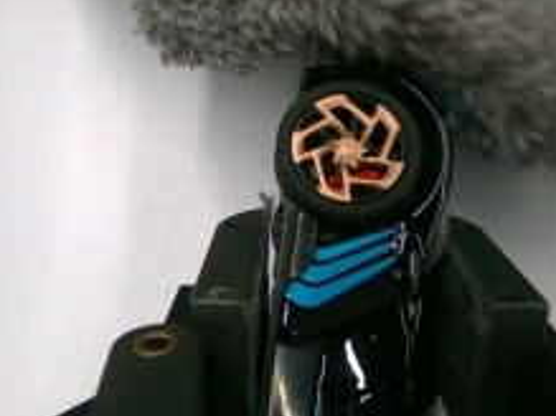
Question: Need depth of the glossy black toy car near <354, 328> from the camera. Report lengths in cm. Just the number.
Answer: 7.5

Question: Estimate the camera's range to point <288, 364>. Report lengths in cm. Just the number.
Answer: 7.4

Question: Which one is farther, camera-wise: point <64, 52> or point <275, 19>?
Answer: point <64, 52>

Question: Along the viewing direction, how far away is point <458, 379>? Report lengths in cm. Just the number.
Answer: 7.5

